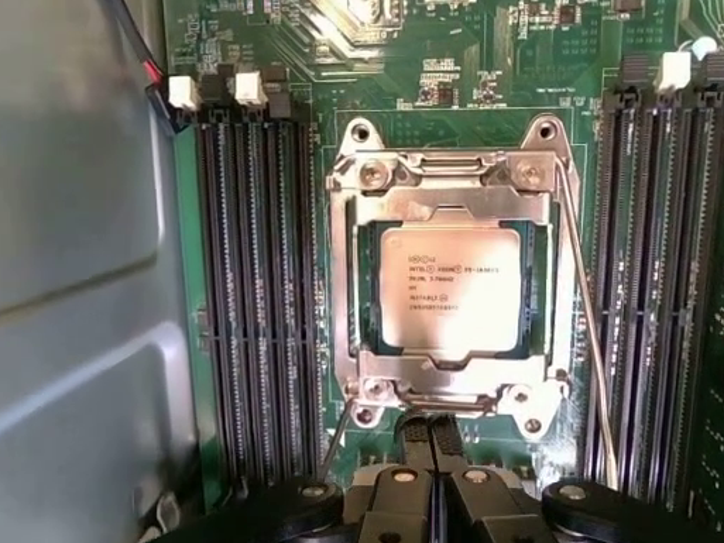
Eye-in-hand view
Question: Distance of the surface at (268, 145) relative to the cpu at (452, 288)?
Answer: They're about 7.2 centimeters apart.

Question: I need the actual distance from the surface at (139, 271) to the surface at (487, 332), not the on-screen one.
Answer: Roughly 10.8 centimeters.

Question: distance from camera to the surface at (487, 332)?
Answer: Around 17.0 centimeters.

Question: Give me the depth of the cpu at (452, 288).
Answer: It's roughly 16.9 centimeters from the lens.

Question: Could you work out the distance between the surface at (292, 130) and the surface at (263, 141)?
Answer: Somewhere around 1.0 centimeters.

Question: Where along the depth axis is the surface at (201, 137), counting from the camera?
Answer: 17.6 centimeters or so.

